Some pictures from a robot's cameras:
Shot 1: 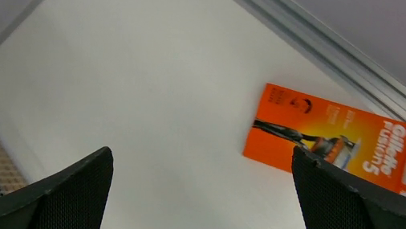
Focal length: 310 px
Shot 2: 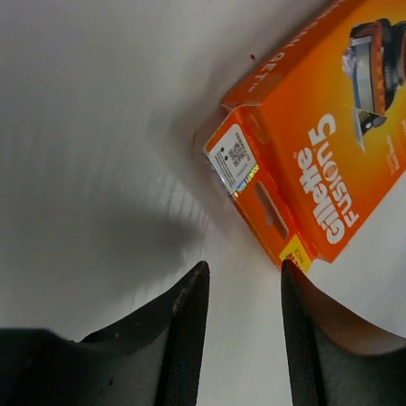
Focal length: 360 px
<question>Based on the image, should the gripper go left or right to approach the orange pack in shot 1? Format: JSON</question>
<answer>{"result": "right"}</answer>
